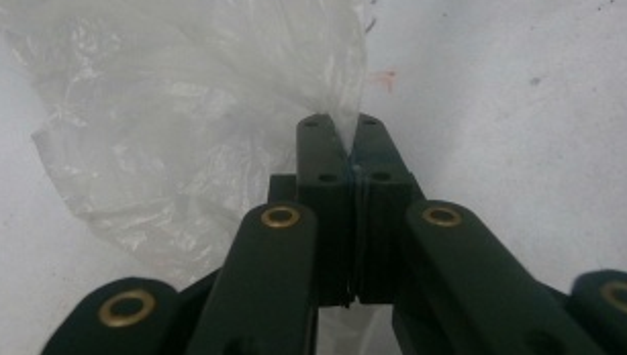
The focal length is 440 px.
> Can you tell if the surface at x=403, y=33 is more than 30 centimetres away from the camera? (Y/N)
N
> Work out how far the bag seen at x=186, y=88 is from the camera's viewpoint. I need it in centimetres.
~11.7 centimetres
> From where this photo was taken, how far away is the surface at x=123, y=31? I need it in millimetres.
~128 millimetres
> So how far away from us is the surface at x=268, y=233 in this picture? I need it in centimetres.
~7.0 centimetres
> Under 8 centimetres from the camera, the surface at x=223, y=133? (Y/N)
N
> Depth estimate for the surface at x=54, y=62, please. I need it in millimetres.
~128 millimetres
